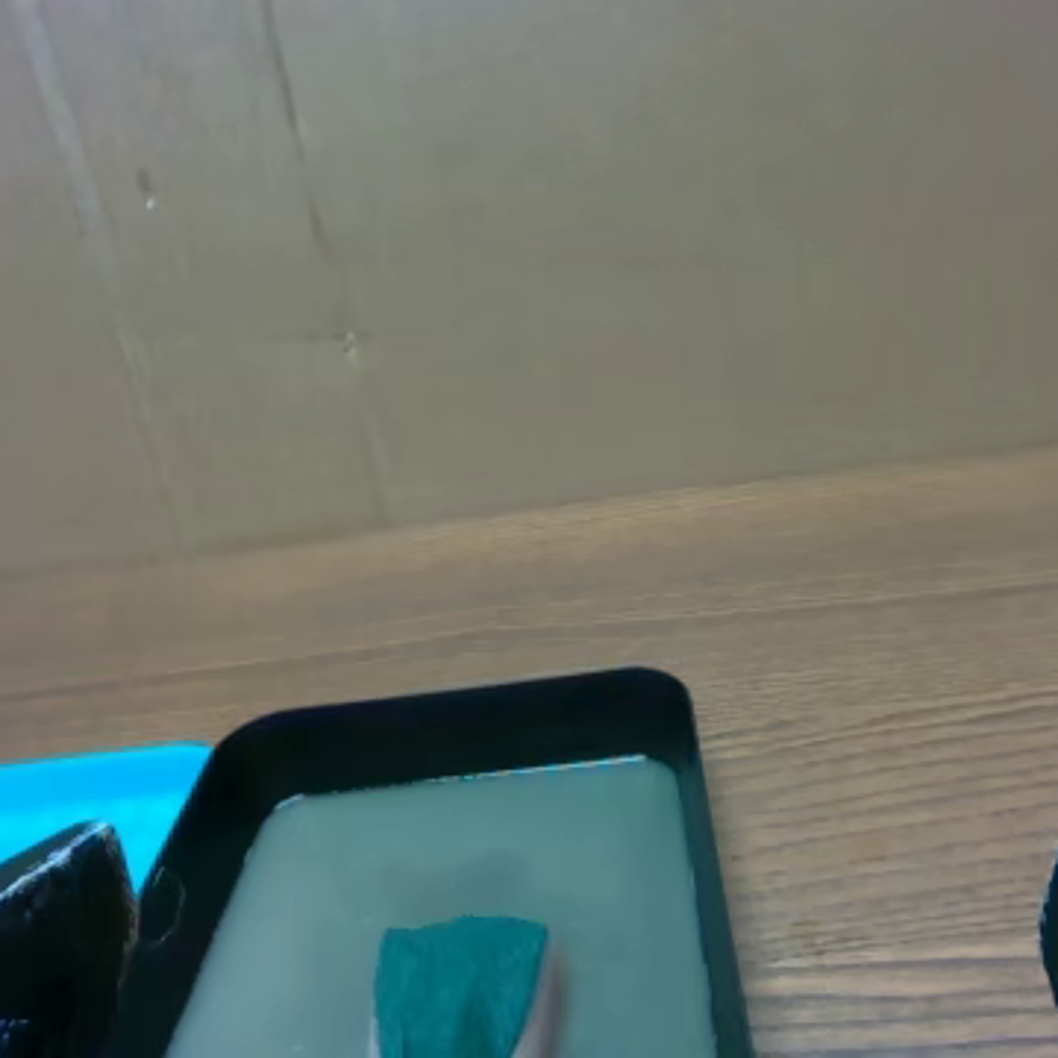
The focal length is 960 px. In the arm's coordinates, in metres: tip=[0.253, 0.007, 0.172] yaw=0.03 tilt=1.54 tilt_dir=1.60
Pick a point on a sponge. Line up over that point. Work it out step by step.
Sponge: at (459, 985)
Where the gripper would land: below the image
Gap right in the image: about -0.058 m
Gap up in the image: about 0.111 m
Image right, in the arm's axes = (cos(yaw), sin(yaw)) = (cos(0.03), sin(0.03)) = (1.000, 0.030)
Image up, in the arm's axes = (-sin(yaw), cos(yaw)) = (-0.030, 1.000)
Move = gap right * image right + gap up * image up = -0.058 * (1.000, 0.030) + 0.111 * (-0.030, 1.000) = (-0.061, 0.109) m
Goal = tip + move = (0.253, 0.007) + (-0.061, 0.109) = (0.192, 0.116) m
Distance to move = sqrt((-0.061)^2 + 0.109^2) = 0.125 m
Lined up to begin with (within 0.02 m)? 0.125 >= 0.02, so no
